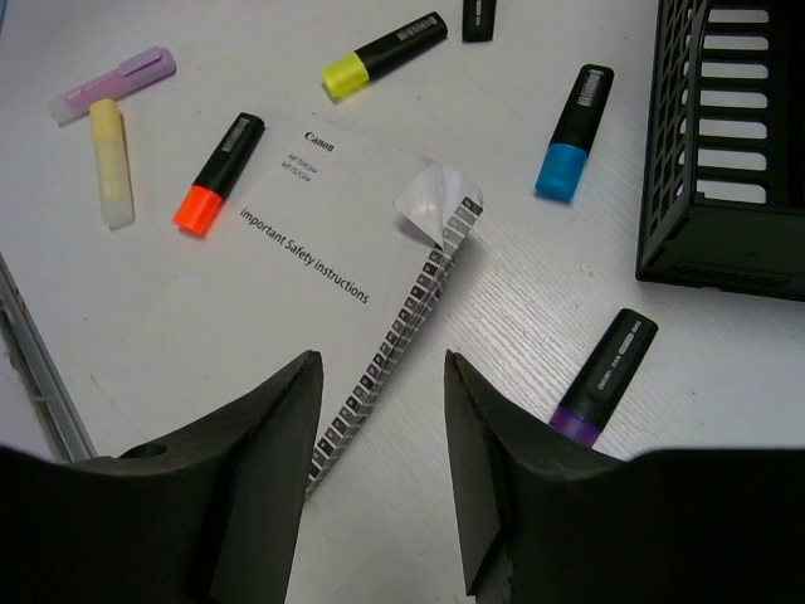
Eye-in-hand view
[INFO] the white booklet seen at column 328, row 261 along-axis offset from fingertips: 156 mm.
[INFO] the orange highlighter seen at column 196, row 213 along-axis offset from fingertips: 206 mm.
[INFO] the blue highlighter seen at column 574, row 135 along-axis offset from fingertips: 220 mm.
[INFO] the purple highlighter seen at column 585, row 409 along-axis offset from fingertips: 51 mm.
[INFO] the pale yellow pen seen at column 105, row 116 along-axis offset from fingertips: 303 mm.
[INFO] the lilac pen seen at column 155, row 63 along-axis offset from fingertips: 352 mm.
